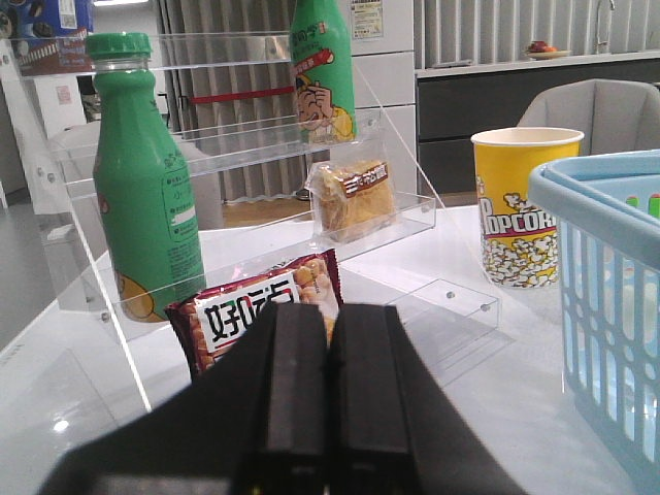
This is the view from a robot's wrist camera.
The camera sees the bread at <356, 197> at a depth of 486 millimetres.
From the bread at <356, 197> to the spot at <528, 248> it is 231 millimetres.
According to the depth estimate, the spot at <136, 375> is 335 millimetres from the camera.
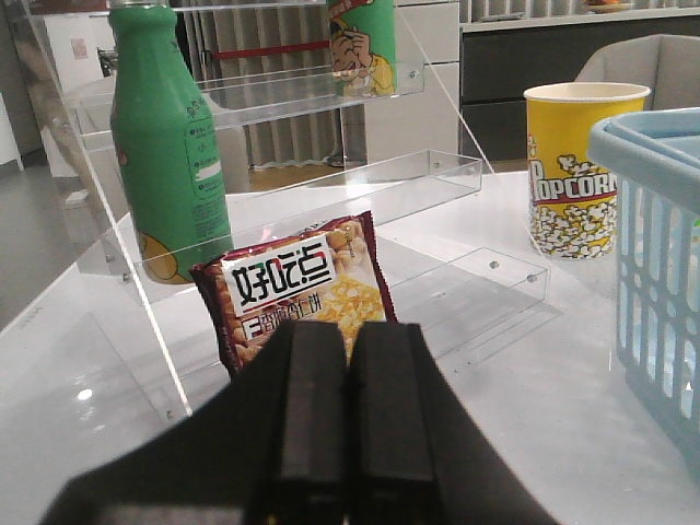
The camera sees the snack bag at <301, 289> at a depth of 370 millimetres.
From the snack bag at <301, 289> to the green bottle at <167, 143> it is 129 millimetres.
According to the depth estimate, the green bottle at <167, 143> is 342 millimetres from the camera.
